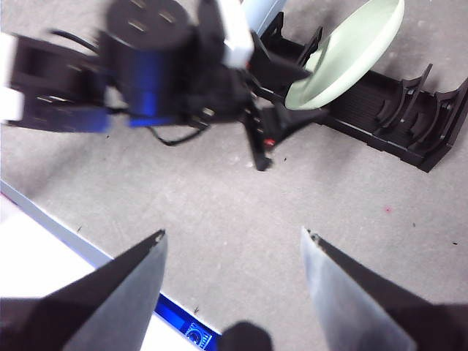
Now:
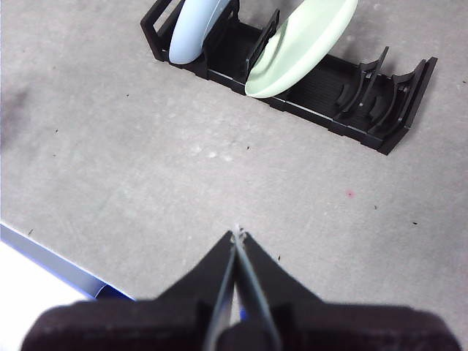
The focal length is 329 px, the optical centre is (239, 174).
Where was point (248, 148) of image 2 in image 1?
[285, 159]
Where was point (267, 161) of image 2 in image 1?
[303, 173]
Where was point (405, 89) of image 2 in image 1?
[448, 107]
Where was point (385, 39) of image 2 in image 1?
[429, 56]
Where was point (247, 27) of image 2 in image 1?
[289, 43]
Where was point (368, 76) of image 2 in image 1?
[410, 92]
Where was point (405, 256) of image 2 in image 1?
[443, 276]
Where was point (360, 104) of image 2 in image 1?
[401, 121]
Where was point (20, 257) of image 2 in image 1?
[69, 252]
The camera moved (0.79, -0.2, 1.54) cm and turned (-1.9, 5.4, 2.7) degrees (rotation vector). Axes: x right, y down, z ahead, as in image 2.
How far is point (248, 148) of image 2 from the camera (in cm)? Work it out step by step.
In image 1: (285, 159)
Lens distortion: small
Corrected for the turn = (285, 159) rotated by (1.9, -5.4, -2.7) degrees = (253, 147)
Disparity in x = 253 − 248 = 5 px, too small to triangulate
Estimated depth ≈ 49.3 cm
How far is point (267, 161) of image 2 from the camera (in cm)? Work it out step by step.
In image 1: (303, 173)
Lens distortion: small
Corrected for the turn = (303, 173) rotated by (1.9, -5.4, -2.7) degrees = (271, 160)
Disparity in x = 271 − 267 = 4 px, too small to triangulate
Estimated depth ≈ 48.4 cm
